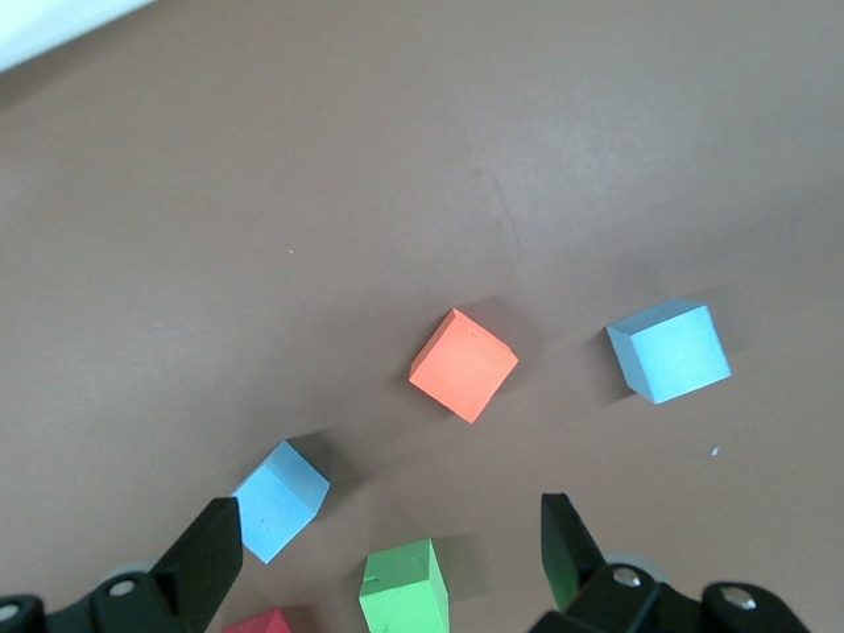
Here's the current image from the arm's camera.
Query: In a left-to-right scan of the image, is the blue block at (666,346) met after or before the midpoint?
Result: after
Query: Which direction, left or right as seen in the image, should the orange block at (464,363) be nudged to get it farther from the blue block at (666,346)?
Result: left
Query: Would the orange block at (464,363) have a smaller row number than the green cube at (402,592) in an image array where row 0 is the top?
Result: yes
Query: If you convert top-origin pixel y to y-up coordinates using y' = height - y, which has the larger y', the blue block at (666,346) or the green cube at (402,592)?
Result: the blue block
